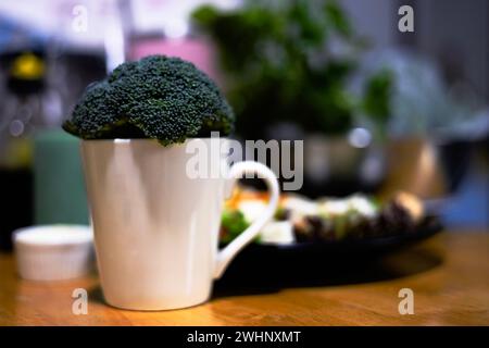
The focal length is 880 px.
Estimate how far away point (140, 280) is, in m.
0.597
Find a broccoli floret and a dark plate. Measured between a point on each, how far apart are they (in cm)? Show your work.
Broccoli floret: pixel (152, 103), depth ≈ 57.7 cm
Dark plate: pixel (320, 257), depth ≈ 66.6 cm
Gap in the image plane ≈ 16.0 cm
Depth gap = 66.6 − 57.7 = 8.9 cm
Straight-line distance = √(gap in the image plane² + depth gap²) = √(16.0² + 8.9²) = 18.3 cm
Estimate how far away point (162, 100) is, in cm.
57.9
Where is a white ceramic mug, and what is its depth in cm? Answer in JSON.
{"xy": [160, 221], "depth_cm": 59.0}
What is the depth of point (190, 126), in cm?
58.1
